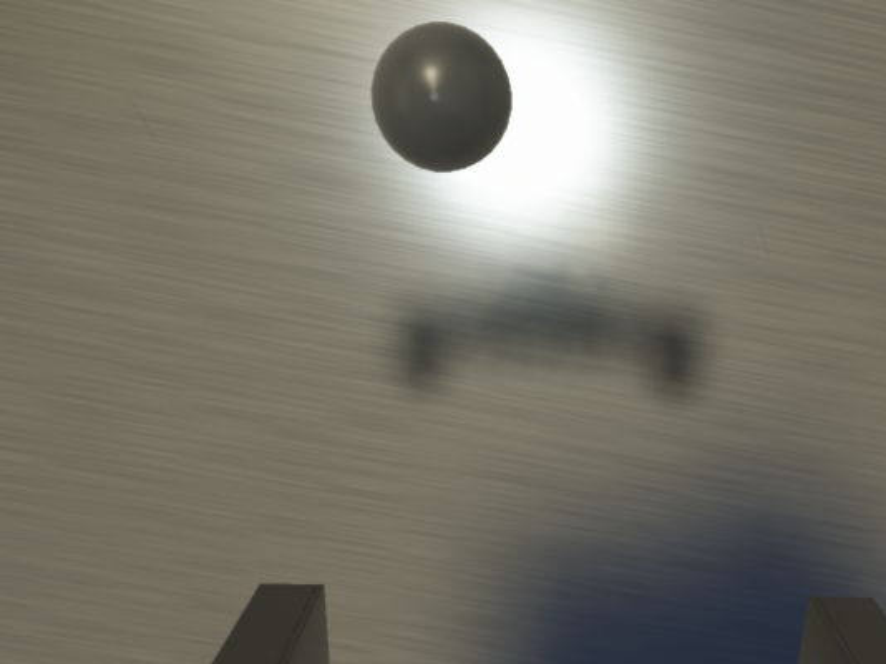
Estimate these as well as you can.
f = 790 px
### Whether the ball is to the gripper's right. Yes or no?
No.

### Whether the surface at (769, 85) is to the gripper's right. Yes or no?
Yes.

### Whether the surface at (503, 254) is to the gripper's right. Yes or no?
No.

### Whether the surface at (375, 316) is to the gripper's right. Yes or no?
No.

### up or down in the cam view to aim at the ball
Up.

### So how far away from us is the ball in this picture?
205 mm.

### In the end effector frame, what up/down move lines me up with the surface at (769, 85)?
121 mm up.

